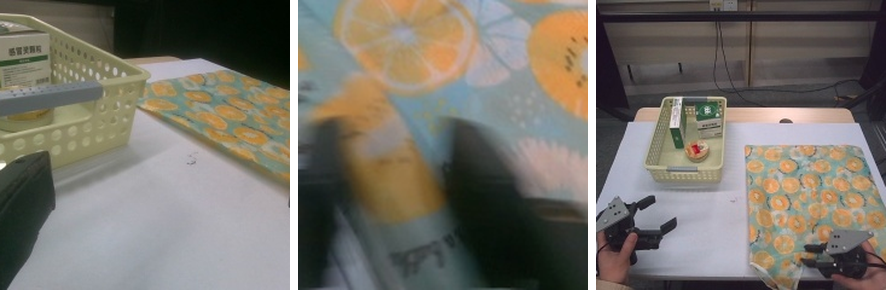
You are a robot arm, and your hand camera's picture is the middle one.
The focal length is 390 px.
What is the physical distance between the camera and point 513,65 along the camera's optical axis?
12.5 centimetres

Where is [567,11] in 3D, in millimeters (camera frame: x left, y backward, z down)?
(-42, -146, -47)

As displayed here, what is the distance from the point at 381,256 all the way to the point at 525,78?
0.07m

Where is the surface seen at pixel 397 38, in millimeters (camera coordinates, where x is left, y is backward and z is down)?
(15, -132, -36)

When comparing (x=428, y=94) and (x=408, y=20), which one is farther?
(x=408, y=20)

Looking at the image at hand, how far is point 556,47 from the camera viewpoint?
132 millimetres

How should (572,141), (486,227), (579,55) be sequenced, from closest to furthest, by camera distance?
(486,227) < (572,141) < (579,55)

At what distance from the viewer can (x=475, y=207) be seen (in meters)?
0.08

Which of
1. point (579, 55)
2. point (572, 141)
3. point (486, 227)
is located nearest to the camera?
point (486, 227)

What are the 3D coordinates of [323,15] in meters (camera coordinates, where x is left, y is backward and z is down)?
(0.044, -0.139, -0.048)

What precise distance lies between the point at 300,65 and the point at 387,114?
0.04m

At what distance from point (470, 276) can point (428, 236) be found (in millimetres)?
11

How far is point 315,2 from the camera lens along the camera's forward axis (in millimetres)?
142

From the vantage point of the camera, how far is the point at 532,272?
0.07 metres

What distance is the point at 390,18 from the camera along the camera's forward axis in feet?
0.46

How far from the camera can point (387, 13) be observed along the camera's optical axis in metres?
0.14

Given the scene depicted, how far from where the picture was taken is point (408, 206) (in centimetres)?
9.1

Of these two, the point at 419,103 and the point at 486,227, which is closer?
the point at 486,227

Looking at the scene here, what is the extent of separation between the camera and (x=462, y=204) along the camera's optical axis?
82mm

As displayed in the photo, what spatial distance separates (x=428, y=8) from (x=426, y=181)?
0.08 metres

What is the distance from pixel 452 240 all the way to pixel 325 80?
61 millimetres

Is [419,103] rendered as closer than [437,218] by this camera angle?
No
